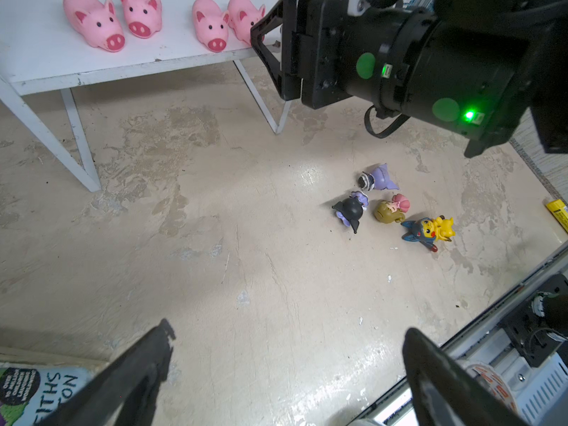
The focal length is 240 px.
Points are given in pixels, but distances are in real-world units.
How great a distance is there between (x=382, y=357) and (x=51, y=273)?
1.385 feet

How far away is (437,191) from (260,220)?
359mm

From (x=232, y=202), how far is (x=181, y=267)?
0.109 meters

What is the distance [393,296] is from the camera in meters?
0.366

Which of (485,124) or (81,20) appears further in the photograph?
(81,20)

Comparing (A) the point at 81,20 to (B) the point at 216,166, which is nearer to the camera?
(A) the point at 81,20

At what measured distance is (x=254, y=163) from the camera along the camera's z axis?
0.394m

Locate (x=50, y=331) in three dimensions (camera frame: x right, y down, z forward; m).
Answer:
(-0.250, 0.118, 0.262)

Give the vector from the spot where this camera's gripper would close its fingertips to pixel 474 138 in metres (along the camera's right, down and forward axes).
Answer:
(0.111, -0.089, 0.041)

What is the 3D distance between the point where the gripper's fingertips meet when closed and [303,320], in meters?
0.246

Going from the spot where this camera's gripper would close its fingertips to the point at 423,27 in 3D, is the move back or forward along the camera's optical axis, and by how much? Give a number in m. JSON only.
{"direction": "forward", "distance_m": 0.040}

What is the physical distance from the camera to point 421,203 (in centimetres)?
44.8

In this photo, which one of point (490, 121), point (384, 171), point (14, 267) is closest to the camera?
point (490, 121)

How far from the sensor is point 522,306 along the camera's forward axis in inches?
15.83

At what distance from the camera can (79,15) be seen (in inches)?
7.38

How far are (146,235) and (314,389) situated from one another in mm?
281

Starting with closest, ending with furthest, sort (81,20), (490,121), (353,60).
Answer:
(490,121) → (353,60) → (81,20)

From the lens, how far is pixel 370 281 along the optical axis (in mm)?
366

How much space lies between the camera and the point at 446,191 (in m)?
0.473

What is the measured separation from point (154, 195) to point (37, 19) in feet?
0.631

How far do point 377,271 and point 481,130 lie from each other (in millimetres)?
278

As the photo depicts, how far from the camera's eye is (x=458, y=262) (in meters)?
0.417

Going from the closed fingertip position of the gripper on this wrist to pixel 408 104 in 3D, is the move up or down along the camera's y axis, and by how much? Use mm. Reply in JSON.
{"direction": "up", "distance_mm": 114}

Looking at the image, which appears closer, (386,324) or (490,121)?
(490,121)

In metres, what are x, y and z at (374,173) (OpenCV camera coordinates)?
(0.158, -0.066, 0.412)

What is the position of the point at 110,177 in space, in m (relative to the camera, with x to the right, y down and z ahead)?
(-0.241, -0.047, 0.334)

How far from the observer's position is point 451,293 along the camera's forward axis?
0.392 meters
